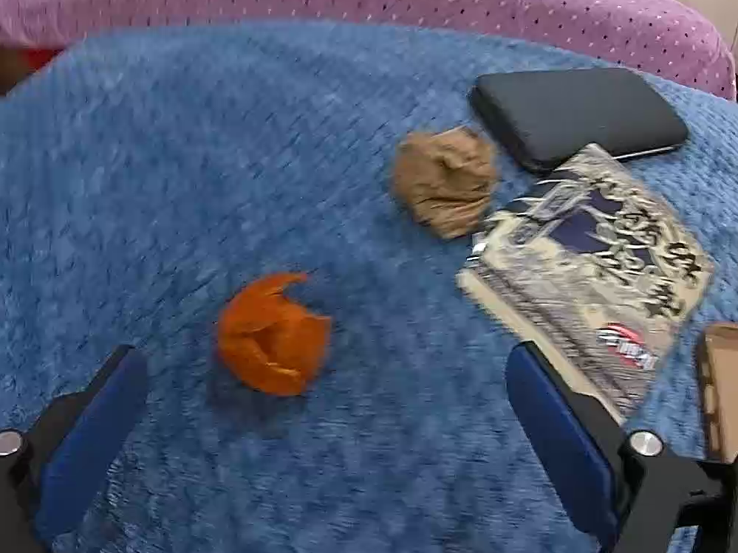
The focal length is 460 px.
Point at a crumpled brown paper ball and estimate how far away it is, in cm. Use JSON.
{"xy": [445, 181], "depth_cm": 17.8}
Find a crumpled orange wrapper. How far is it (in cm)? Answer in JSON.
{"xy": [273, 338], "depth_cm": 13.0}
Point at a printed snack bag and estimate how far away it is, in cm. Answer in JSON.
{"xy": [591, 264], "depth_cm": 16.1}
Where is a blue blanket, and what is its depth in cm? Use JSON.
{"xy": [177, 168], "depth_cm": 21.4}
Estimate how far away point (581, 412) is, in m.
0.08
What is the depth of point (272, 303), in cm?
13.7
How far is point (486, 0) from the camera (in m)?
0.74
